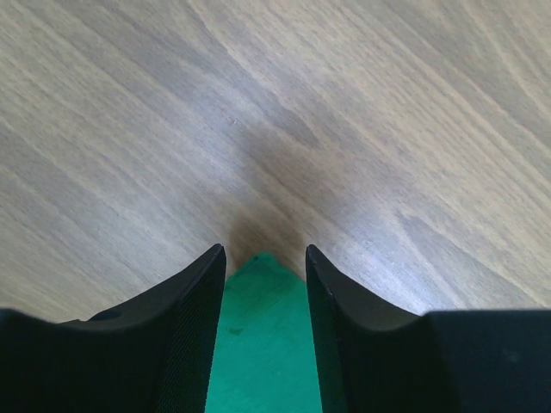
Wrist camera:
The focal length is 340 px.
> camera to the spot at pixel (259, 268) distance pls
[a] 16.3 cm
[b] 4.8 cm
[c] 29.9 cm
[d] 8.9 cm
a
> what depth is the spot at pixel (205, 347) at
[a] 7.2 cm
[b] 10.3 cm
b
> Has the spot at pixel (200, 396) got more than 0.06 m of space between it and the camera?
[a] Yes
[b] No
a
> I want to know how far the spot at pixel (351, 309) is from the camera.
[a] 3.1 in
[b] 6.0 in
a
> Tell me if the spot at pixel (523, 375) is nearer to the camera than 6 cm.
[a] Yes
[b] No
a
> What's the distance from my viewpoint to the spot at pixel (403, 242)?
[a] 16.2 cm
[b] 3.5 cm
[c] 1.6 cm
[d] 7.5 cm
a
